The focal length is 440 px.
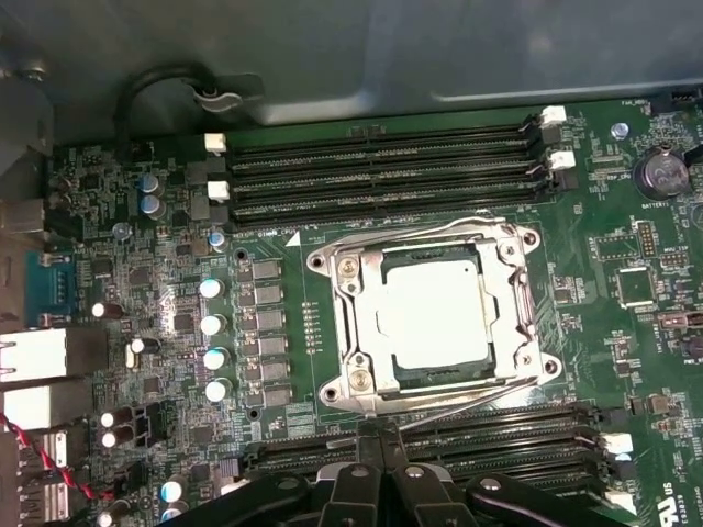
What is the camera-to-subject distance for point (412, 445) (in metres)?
0.174

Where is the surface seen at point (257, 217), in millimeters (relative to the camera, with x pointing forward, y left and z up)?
(185, 40, 22)

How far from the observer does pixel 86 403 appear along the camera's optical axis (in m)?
0.169

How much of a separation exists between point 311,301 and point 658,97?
190mm

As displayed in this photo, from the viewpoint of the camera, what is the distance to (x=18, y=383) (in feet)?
0.490

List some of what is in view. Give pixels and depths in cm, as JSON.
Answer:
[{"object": "cpu", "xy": [434, 316], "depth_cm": 17.7}]

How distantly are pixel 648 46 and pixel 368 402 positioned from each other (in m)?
0.179

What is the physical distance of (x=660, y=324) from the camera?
189 millimetres

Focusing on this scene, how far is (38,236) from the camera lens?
165mm

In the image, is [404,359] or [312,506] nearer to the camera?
[312,506]

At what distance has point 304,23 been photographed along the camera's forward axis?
0.454ft

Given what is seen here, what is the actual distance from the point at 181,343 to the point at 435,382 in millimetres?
106

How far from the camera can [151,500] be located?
0.170m

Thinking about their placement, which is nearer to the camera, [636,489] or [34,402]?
[34,402]

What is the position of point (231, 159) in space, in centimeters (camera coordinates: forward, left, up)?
(18.0, 5.0, 4.5)

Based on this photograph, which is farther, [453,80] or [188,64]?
[453,80]

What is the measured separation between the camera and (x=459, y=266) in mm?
180
